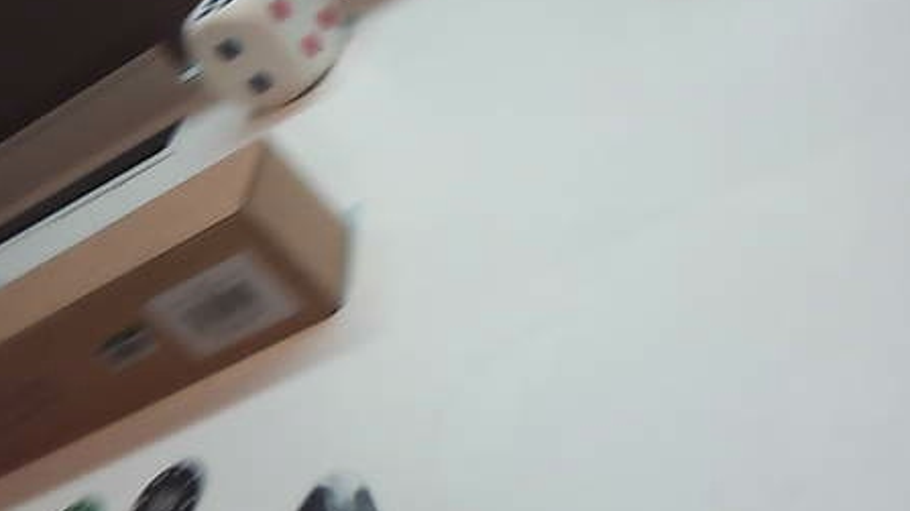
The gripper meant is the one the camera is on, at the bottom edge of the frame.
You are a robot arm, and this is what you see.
[request] Please find the distance between the black chip and the gripper's fingertips. Measure in millimeters.
[reply] About 318 mm.
